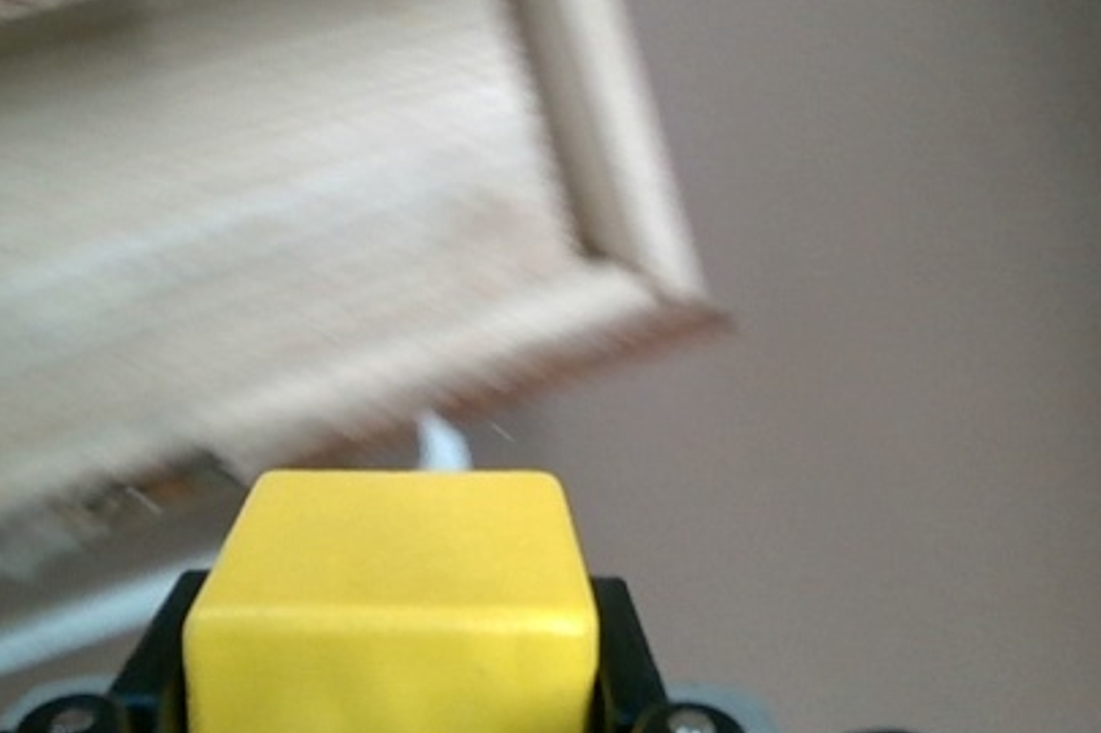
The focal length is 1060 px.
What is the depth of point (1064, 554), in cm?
51.8
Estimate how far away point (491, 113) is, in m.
0.351
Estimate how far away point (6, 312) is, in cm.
32.5
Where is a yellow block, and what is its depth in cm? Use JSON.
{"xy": [393, 625], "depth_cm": 13.0}
